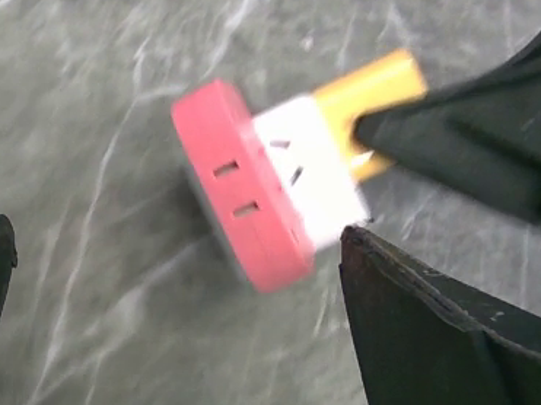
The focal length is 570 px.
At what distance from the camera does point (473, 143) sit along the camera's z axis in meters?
0.226

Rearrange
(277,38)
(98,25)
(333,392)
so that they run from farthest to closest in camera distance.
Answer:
(277,38)
(333,392)
(98,25)

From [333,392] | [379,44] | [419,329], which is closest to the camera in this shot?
[419,329]

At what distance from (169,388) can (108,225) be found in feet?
0.238

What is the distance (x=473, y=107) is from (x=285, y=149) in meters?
0.072

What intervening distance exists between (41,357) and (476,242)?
11.05 inches

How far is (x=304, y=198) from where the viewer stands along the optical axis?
22.4 cm

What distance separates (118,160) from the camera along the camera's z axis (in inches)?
9.67

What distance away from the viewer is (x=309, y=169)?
0.224 m

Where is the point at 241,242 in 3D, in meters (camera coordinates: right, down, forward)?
(-0.010, 0.013, 0.195)

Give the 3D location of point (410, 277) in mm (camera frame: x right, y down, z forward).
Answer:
(25, 14, 110)

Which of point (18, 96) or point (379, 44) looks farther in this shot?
point (379, 44)

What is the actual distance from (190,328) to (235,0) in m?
0.176

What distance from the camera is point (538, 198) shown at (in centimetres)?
22.5

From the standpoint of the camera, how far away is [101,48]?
0.824 ft

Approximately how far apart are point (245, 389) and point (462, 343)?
190 millimetres

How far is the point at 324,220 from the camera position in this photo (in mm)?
226

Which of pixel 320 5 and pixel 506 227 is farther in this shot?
pixel 506 227

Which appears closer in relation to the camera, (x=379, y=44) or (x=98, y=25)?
(x=98, y=25)

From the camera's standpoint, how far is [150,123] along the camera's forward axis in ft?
0.851

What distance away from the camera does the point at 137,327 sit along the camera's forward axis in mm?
236

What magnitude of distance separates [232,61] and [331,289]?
0.129 meters

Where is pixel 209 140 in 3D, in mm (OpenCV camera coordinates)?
(-20, -20, 185)
